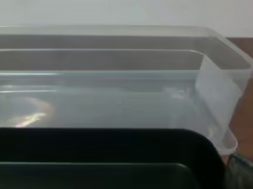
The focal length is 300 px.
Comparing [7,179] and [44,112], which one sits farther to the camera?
[44,112]

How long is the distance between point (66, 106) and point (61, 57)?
0.327ft

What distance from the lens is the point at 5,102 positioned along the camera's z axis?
0.296 m

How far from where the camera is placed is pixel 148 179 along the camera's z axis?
318mm

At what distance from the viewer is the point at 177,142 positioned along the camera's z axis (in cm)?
32.4

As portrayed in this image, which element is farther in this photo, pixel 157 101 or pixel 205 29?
pixel 205 29

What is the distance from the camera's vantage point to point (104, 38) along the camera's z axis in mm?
408

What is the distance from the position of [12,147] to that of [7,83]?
6.7 cm

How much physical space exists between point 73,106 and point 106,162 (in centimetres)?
6.8

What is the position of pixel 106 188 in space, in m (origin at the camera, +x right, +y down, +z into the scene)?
(-0.021, 0.090, 0.300)

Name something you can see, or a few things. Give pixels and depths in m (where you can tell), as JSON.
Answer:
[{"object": "clear tub", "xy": [99, 83]}, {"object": "black tray", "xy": [71, 186], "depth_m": 0.294}]

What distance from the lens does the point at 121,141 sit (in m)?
0.316

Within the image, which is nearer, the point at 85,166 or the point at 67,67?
the point at 85,166

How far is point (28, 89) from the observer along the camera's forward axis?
29.5 cm

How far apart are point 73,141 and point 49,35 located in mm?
149

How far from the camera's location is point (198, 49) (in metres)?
0.428

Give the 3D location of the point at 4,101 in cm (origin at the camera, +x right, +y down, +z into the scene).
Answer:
(-12.5, 0.8, 29.5)

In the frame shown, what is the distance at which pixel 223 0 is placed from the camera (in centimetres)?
62.4
